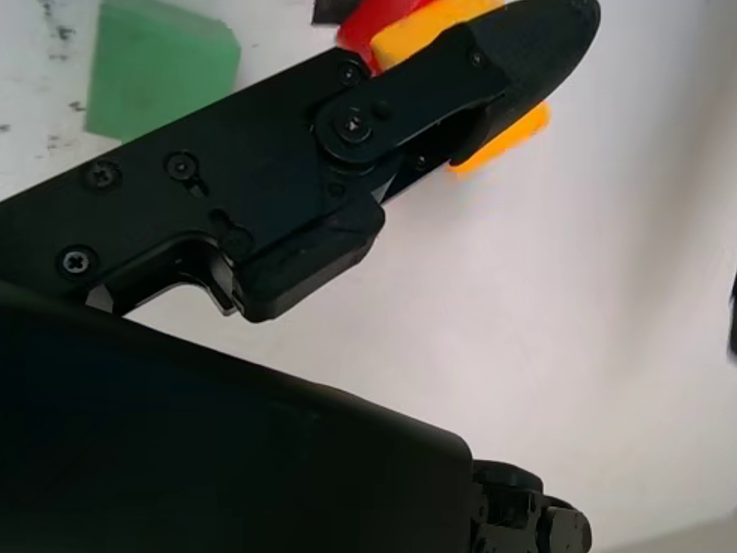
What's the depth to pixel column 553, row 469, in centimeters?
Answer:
58.0 centimeters.
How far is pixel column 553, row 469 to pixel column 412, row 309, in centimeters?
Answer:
29.8 centimeters.
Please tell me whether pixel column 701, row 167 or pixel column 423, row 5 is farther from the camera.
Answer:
Pixel column 701, row 167.
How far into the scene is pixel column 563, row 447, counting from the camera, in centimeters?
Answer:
56.3 centimeters.
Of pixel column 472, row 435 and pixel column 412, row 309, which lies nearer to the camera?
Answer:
Pixel column 412, row 309.
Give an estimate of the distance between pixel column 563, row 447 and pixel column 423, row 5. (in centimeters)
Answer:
45.9 centimeters.
